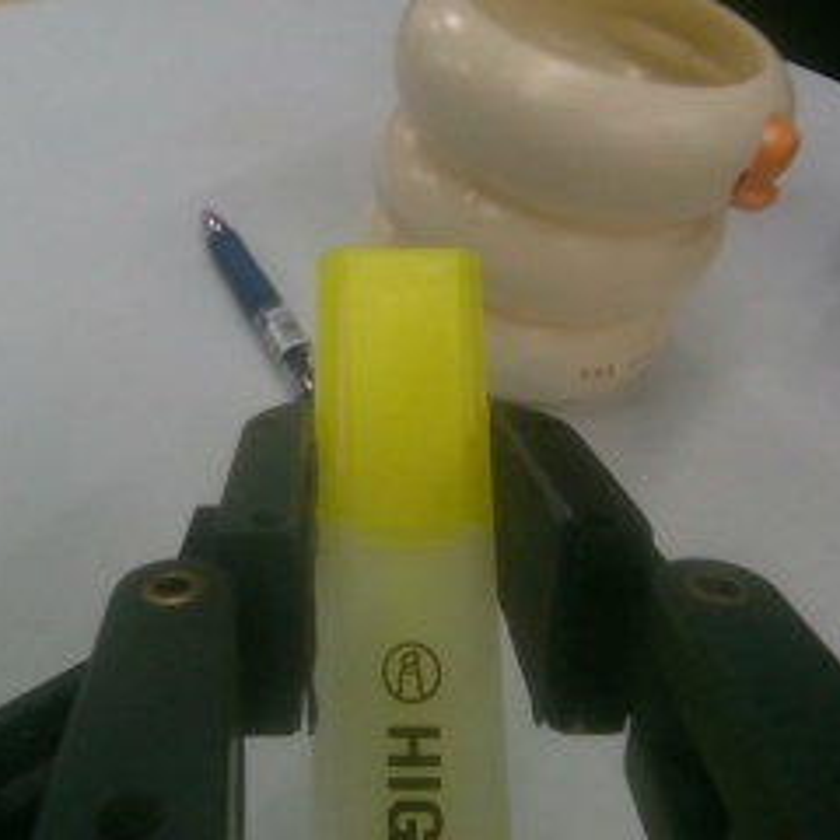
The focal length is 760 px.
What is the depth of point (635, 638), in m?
0.07
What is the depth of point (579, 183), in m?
0.17
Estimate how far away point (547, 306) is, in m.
0.20
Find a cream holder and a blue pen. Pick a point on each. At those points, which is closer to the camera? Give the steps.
Cream holder: at (572, 145), depth ≈ 16.8 cm
Blue pen: at (285, 341), depth ≈ 22.5 cm
Compare the depths: 16.8 < 22.5
Closer to the camera: cream holder
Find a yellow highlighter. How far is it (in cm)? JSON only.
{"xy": [407, 729], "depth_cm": 7.8}
